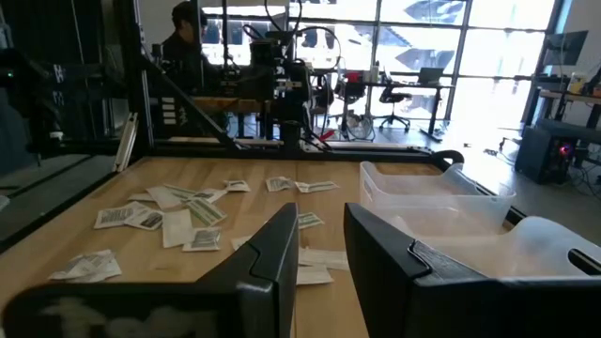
- What move in the plane perpendicular to the gripper's axis makes the tool tip face the long pale strip at (178, 230) head-on?
[1] left by 18.4 centimeters; down by 18.3 centimeters
[2] left by 18.4 centimeters; up by 18.3 centimeters
[3] right by 18.4 centimeters; up by 18.3 centimeters
[4] right by 18.4 centimeters; down by 18.3 centimeters
- 1
- Measured only along the gripper's pointing direction, how far away from the fingertips is the long pale strip at (178, 230)?
[1] 7.3 centimeters
[2] 28.3 centimeters
[3] 3.7 centimeters
[4] 14.4 centimeters
- 2
